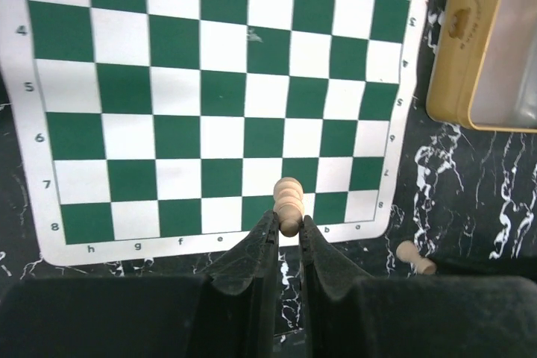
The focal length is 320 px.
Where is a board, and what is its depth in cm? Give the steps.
Location: (188, 100)
Endpoints: (17, 132), (403, 132)
Size in pixels = 403 - 17 = 386 px
Physical size ≈ 33.3 cm
Depth = focal length * physical size / size in pixels = 320 * 33.3 / 386 = 27.6 cm
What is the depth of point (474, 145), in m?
0.371
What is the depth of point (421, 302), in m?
0.032
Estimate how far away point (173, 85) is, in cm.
25.5
